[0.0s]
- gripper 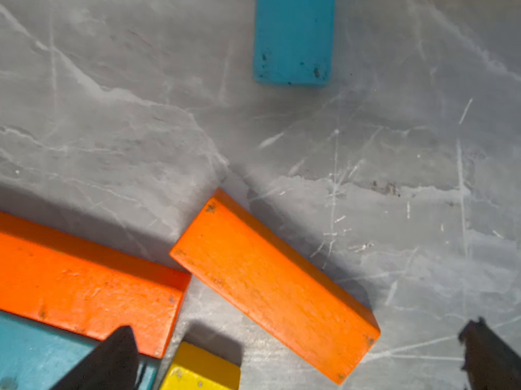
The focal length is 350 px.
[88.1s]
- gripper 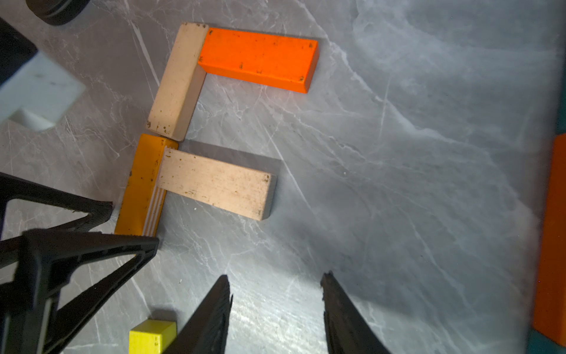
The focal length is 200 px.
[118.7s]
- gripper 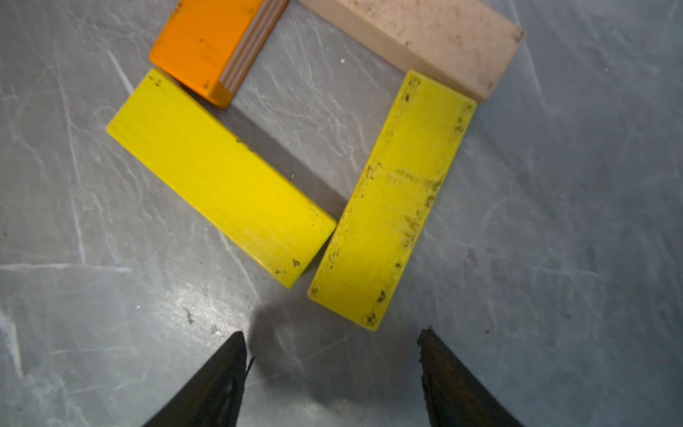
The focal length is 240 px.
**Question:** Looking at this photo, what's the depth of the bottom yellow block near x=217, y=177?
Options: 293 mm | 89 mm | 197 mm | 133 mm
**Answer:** 89 mm

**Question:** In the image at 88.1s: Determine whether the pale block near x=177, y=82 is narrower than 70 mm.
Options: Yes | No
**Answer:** Yes

